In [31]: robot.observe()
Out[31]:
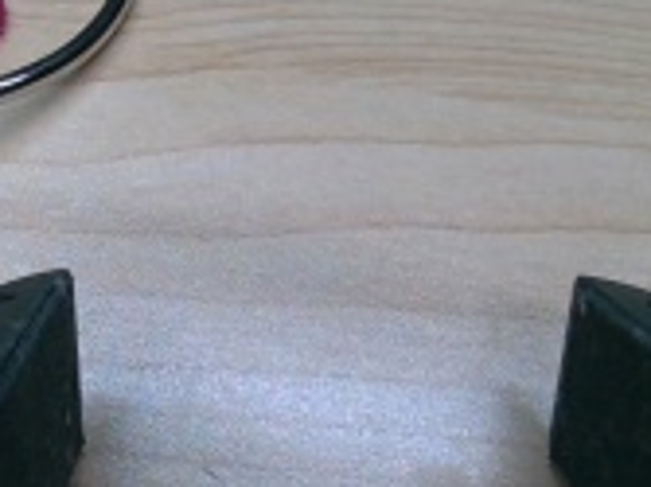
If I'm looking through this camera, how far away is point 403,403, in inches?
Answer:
4.4 inches
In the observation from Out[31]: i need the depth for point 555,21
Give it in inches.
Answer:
6.0 inches
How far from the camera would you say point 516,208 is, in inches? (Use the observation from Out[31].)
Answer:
5.1 inches
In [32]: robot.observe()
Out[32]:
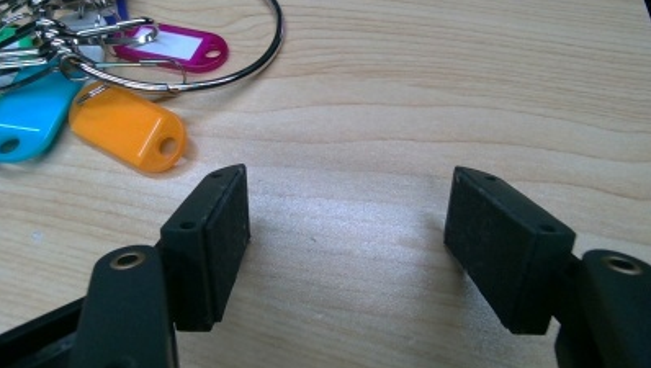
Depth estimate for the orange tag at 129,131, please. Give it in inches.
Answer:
4.6 inches
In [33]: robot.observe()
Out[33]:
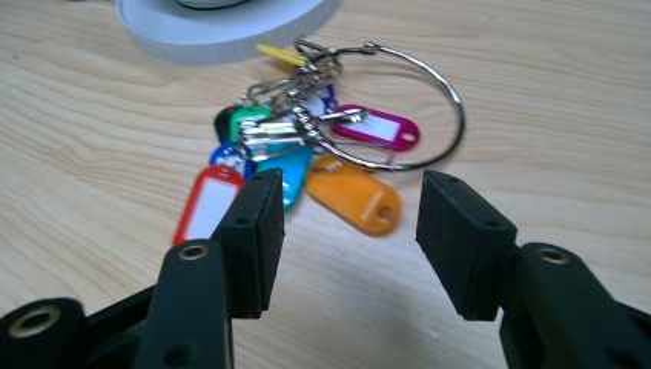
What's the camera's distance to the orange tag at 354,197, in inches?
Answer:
5.7 inches
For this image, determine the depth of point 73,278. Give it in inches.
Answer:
5.6 inches
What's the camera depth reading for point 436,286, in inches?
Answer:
5.1 inches
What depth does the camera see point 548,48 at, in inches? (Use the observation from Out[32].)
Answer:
5.9 inches
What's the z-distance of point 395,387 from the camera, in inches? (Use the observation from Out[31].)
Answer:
4.5 inches
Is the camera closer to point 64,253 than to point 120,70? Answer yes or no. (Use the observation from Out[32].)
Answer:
Yes
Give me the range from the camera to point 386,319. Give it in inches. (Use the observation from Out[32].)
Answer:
3.9 inches
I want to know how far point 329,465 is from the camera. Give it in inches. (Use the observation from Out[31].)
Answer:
4.2 inches
